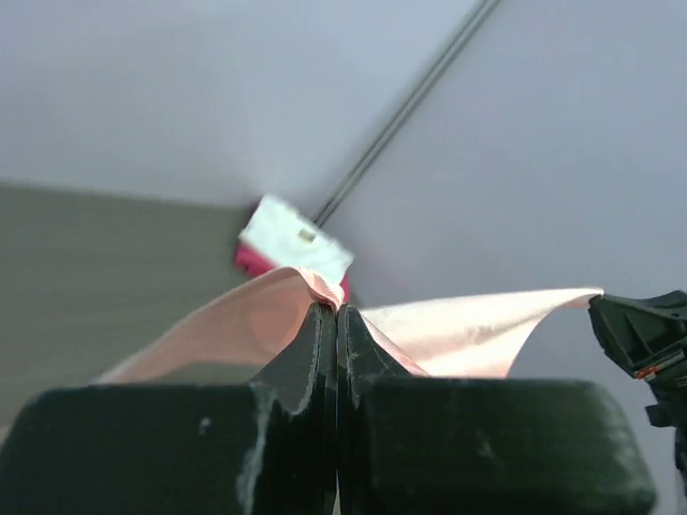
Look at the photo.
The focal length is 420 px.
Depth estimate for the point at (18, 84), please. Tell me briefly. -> The camera sees the point at (18, 84) at a depth of 59.0 centimeters.
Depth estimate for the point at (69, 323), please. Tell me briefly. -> The camera sees the point at (69, 323) at a depth of 58.2 centimeters.
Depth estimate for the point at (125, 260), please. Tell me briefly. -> The camera sees the point at (125, 260) at a depth of 70.8 centimeters.
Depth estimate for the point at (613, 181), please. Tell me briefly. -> The camera sees the point at (613, 181) at a depth of 77.2 centimeters.
